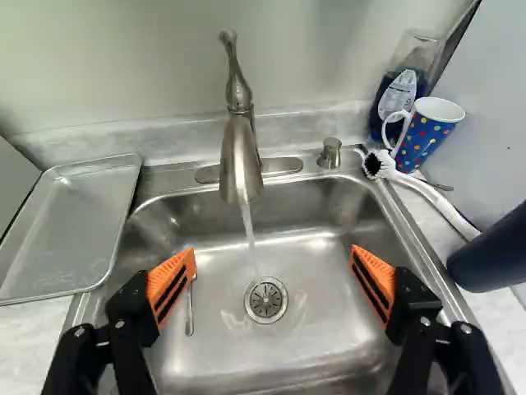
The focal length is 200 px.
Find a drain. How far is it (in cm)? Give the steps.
Position in the image: (265, 300)
Opposite edges: (244, 300), (287, 300)
Apparent size = 287 - 244 = 43 px
Actual size ≈ 11.3 cm
Distance = focal length × actual size / apparent size = 200 × 11.3 / 43 = 52.6 cm
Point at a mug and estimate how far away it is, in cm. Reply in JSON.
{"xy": [433, 117], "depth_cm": 34.9}
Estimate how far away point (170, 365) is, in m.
0.42
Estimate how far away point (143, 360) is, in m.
0.09
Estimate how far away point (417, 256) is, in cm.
34.9
